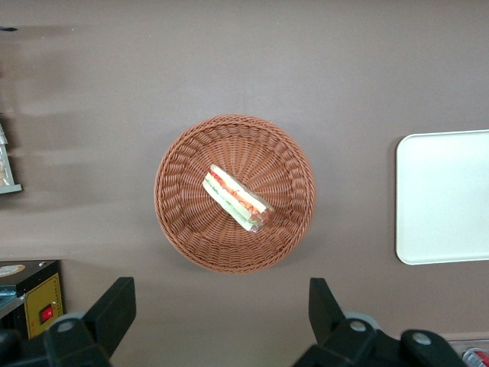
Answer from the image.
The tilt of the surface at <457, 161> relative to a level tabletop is 1°.
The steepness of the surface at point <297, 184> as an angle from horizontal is 59°.
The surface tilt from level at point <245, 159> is 1°.
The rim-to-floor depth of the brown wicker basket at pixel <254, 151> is 4.7cm.
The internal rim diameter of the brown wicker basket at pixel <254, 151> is 27.7cm.
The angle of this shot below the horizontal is 84°.
